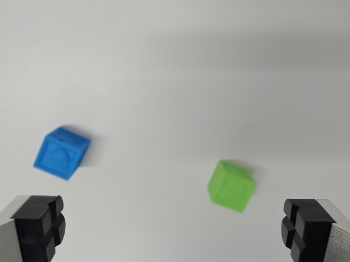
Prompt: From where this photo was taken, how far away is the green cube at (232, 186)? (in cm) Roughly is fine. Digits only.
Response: 43

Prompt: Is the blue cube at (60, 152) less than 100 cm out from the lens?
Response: yes

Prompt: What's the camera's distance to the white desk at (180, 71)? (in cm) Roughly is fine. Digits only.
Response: 43

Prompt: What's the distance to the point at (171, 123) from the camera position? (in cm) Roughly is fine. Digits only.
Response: 45

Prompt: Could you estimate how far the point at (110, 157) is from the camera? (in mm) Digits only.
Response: 462

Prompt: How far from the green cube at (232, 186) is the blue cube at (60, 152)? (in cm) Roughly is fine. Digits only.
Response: 26

